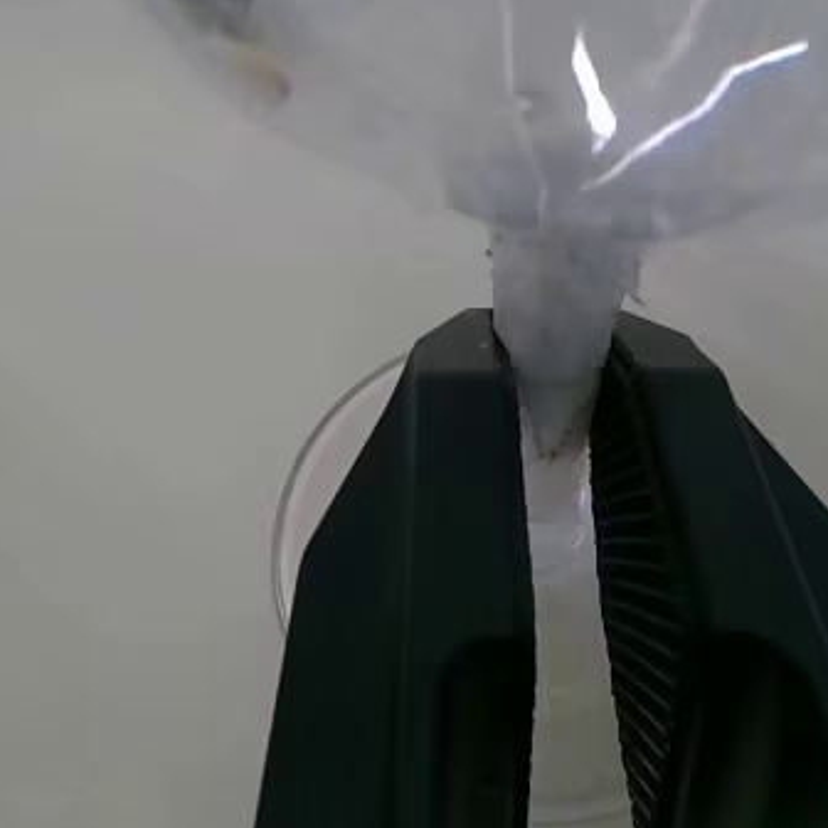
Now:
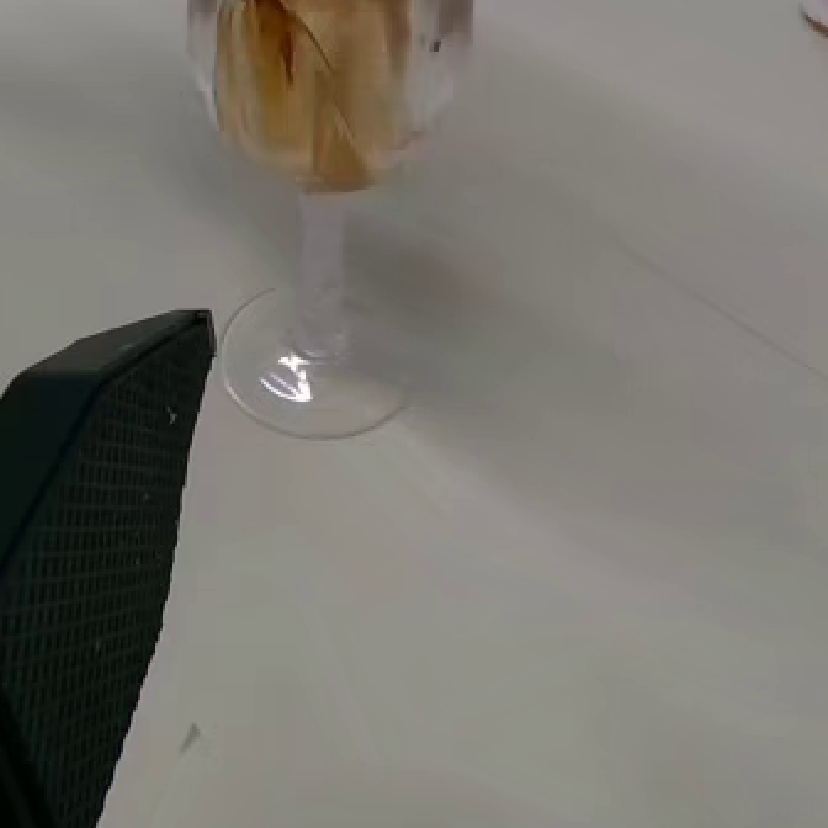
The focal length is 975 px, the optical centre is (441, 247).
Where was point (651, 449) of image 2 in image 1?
out of view
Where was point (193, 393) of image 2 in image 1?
on the gripper
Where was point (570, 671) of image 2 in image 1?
out of view
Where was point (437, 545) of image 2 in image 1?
out of view
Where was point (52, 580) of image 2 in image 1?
on the gripper
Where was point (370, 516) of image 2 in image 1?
out of view
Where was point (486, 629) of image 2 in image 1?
out of view
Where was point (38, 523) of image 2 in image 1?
on the gripper
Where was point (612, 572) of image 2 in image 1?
out of view
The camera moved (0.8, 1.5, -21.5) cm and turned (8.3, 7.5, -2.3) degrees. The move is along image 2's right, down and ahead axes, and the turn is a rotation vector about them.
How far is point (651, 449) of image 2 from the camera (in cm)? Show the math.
Match in image 1: out of view, so can't triangulate
Estimated depth ≈ 31.3 cm
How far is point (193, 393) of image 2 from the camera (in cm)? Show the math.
Match in image 1: it moves with the camera, so can't triangulate
Estimated depth ≈ 9.8 cm
